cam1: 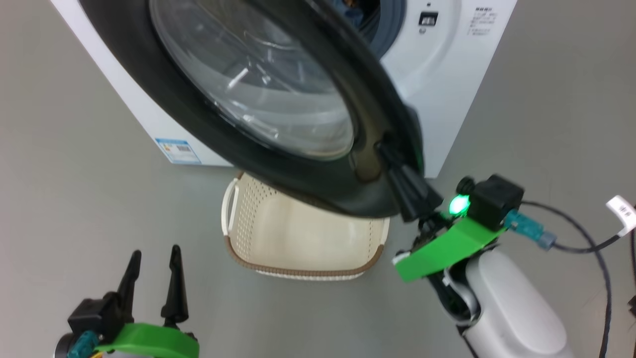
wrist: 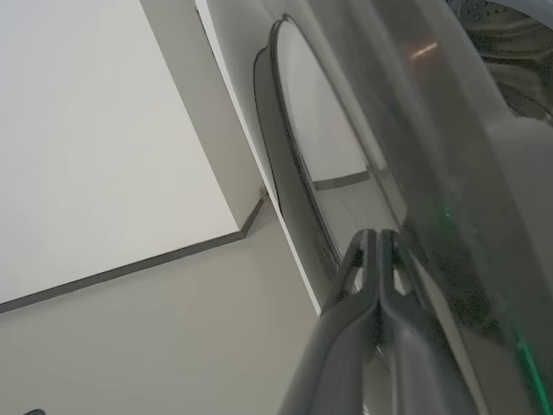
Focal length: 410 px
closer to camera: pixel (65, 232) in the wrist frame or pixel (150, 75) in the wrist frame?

pixel (150, 75) in the wrist frame

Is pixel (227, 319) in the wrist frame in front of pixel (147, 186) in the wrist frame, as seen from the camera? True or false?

true

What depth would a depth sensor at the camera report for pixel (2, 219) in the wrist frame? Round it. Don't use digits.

one hundred sixty-six centimetres

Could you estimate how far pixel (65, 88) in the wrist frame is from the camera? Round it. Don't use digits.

one hundred forty-four centimetres

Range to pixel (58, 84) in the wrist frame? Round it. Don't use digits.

one hundred forty-three centimetres

